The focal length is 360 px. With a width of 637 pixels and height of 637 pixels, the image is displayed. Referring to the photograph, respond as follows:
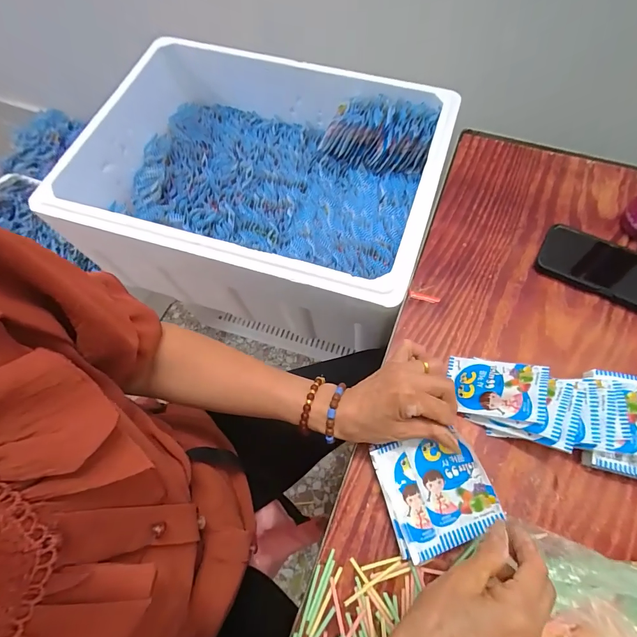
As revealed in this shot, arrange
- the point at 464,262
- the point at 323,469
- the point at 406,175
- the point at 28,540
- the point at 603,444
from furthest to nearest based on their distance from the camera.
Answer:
the point at 323,469 > the point at 406,175 > the point at 464,262 > the point at 603,444 > the point at 28,540

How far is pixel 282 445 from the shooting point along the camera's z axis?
0.502 m

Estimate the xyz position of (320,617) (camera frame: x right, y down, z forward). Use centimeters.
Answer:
(0.3, 27.9, 31.8)

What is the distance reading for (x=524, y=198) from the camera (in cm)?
51.2

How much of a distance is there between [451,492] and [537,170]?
1.593 feet

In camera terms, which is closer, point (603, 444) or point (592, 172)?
point (603, 444)

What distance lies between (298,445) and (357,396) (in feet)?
0.647

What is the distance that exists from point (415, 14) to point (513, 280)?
44.3cm

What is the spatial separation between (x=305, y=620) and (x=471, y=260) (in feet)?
1.465

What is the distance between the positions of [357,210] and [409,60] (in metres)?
0.315

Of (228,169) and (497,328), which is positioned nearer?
(497,328)

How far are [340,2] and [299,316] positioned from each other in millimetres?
443

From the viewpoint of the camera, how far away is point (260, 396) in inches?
14.36

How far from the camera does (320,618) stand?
0.318 m

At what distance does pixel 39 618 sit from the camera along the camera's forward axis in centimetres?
17.2

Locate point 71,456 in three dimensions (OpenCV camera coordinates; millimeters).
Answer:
(-132, 76, 202)

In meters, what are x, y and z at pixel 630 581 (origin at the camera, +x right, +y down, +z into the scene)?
(0.247, 0.208, 0.251)

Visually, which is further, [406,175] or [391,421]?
[406,175]

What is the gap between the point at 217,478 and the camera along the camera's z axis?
40.8 cm

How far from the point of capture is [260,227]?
67.7 cm

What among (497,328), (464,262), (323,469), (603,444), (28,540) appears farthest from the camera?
(323,469)

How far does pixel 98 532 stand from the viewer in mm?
230

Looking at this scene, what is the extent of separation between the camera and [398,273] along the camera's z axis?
0.465 m
